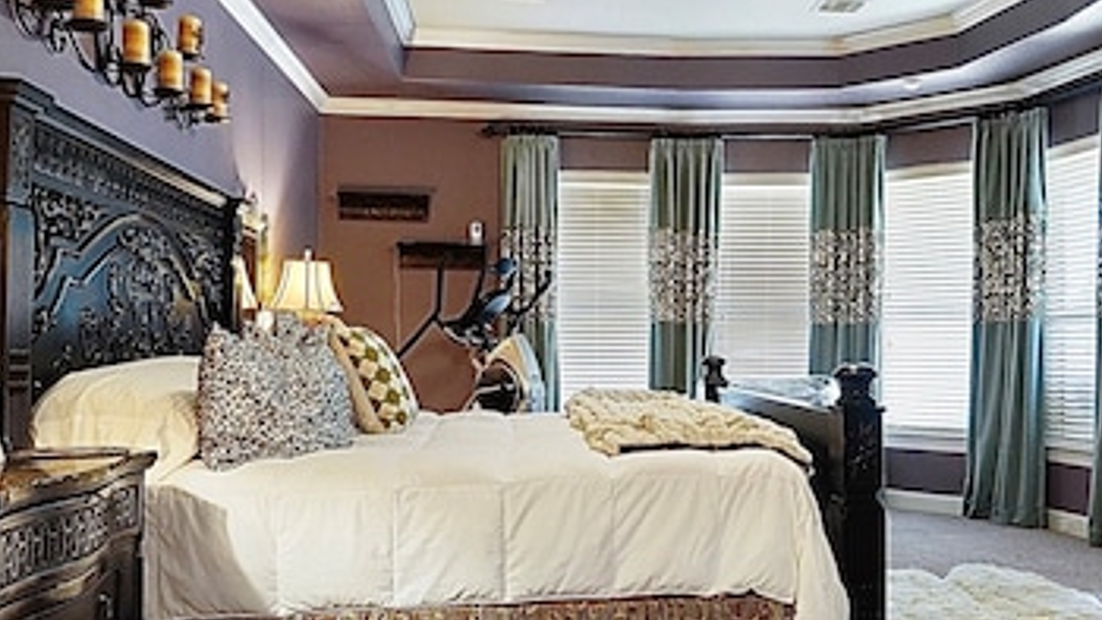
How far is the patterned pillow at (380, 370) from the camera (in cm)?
392.4
